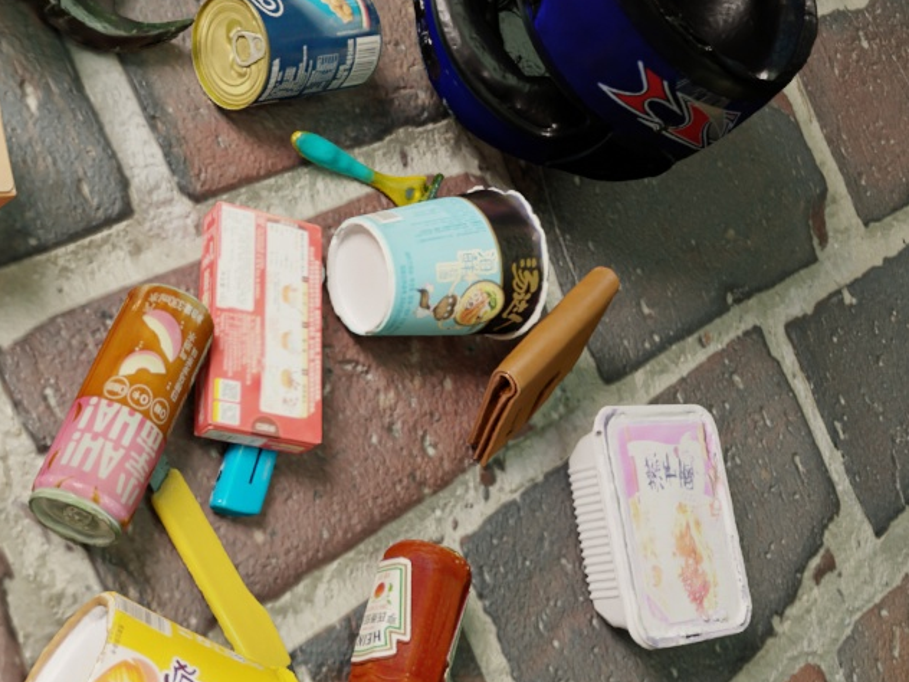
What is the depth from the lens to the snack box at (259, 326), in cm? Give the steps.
Opposite edges: (265, 212), (257, 446)
Physical size across the view ≈ 14.7 cm
Apparent size = √((265 - 257)² + (446 - 212)²) = 234 px
Focal length ≈ 1320 px
Distance = focal length · physical size / apparent size = 1320 · 14.7 / 234 = 82.9 cm
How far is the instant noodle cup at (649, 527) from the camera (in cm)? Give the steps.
Opposite edges: (629, 405), (677, 647)
Physical size across the view ≈ 18.3 cm
Apparent size = √((677 - 629)² + (647 - 405)²) = 247 px
Distance = focal length · physical size / apparent size = 1320 · 18.3 / 247 = 97.8 cm
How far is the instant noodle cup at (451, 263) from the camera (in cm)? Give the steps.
Opposite edges: (326, 263), (549, 263)
Physical size across the view ≈ 15.1 cm
Apparent size = 549 - 326 = 223 px
Distance = focal length · physical size / apparent size = 1320 · 15.1 / 223 = 89.4 cm
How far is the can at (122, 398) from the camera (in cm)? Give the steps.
Opposite edges: (186, 293), (63, 538)
Physical size across the view ≈ 15.5 cm
Apparent size = √((186 - 63)² + (538 - 293)²) = 274 px
Distance = focal length · physical size / apparent size = 1320 · 15.5 / 274 = 74.7 cm
